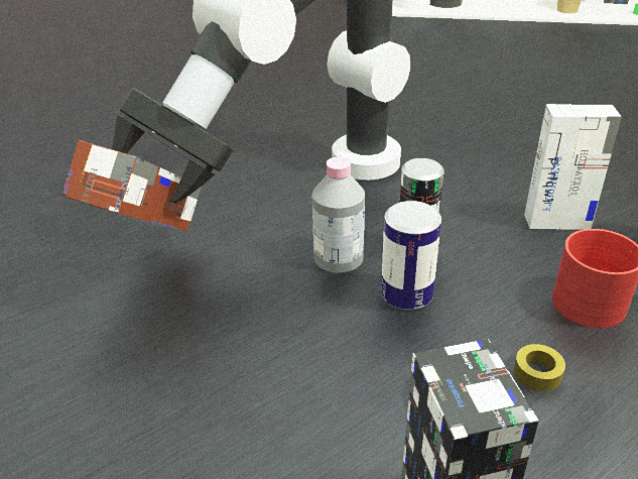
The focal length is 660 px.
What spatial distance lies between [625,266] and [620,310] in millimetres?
63

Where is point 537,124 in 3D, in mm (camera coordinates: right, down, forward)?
(410, -215, 1218)

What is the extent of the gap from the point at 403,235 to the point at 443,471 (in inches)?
12.33

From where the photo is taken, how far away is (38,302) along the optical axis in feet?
2.735

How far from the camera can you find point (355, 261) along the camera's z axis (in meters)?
0.868

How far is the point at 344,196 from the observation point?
0.810m

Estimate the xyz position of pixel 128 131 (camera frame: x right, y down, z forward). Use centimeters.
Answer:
(-23.1, -13.1, 80.8)

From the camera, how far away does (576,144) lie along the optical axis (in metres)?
0.860

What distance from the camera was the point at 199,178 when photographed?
2.600 ft

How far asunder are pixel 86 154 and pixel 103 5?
1.310 meters

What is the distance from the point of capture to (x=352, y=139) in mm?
1052

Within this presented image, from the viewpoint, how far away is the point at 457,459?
46.2cm

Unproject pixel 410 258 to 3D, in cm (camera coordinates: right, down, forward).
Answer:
(10.6, 2.2, 75.5)

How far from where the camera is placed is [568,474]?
24.13 inches

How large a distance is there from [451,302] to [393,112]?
0.557m

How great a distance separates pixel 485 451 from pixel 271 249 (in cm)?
50.5

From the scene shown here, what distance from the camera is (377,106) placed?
101.0 centimetres

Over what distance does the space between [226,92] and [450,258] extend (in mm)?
366
